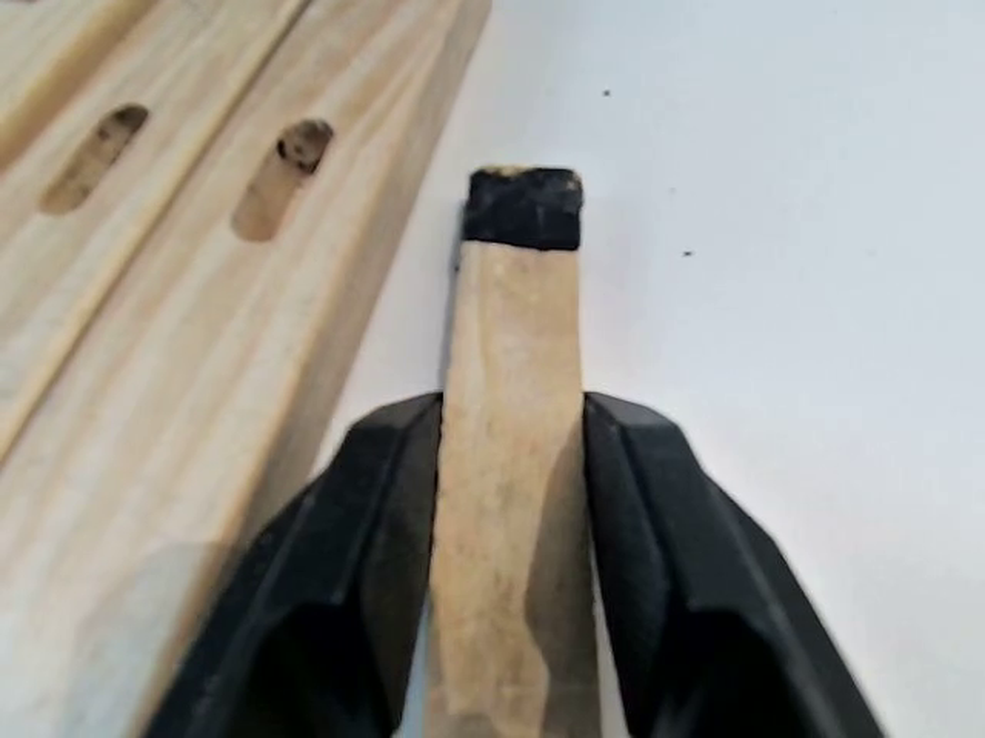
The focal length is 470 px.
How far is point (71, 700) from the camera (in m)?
0.067
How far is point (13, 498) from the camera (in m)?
0.078
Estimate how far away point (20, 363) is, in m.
0.083
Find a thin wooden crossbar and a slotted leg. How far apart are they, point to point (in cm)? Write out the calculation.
Thin wooden crossbar: pixel (516, 354), depth: about 9.6 cm
Slotted leg: pixel (231, 306), depth: about 9.0 cm
Offset across the image: about 5.6 cm
Depth offset = 9.6 - 9.0 = 0.6 cm
Straight-line distance = sqrt(offset across the image^2 + depth offset^2) = sqrt(5.6^2 + 0.6^2) = 5.6 cm
